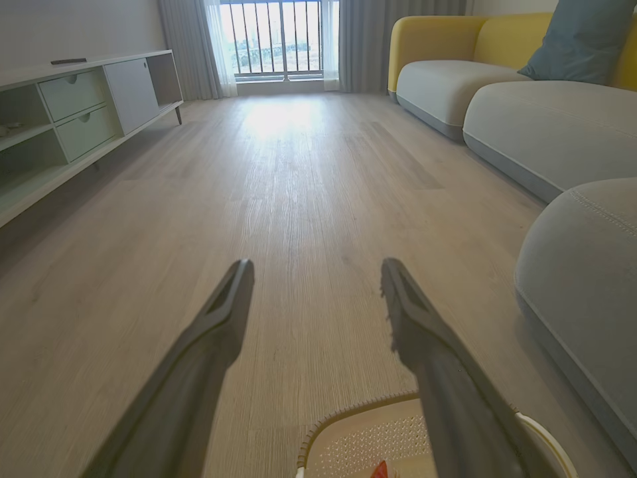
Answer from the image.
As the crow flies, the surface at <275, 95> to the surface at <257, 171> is 2.0 m.
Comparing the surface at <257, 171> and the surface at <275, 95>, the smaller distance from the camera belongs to the surface at <257, 171>.
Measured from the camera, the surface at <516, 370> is 0.6 m away.
